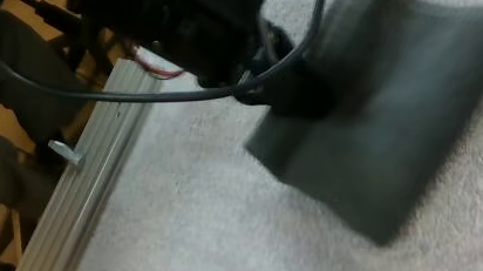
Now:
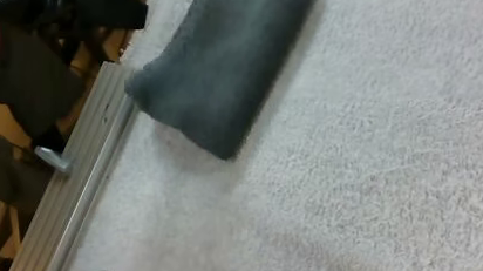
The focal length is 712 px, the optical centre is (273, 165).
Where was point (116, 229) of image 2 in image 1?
[127, 220]
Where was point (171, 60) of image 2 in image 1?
hidden
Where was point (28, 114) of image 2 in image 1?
[33, 120]
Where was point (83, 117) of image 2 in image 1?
[96, 114]
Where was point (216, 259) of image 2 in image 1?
[226, 247]
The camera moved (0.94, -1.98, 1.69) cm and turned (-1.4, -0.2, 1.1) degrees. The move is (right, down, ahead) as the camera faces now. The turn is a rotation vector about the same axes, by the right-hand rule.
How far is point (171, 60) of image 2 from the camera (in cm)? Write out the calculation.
In image 1: hidden, so can't triangulate
Depth ≈ 60.2 cm
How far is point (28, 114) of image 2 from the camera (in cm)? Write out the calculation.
In image 1: (33, 120)
Lens distortion: small
Corrected for the turn = (33, 120) rotated by (1.4, 0.2, -1.1) degrees = (34, 107)
Disparity in y = 107 − 114 = -7 px, too small to triangulate
Depth ≈ 208.5 cm
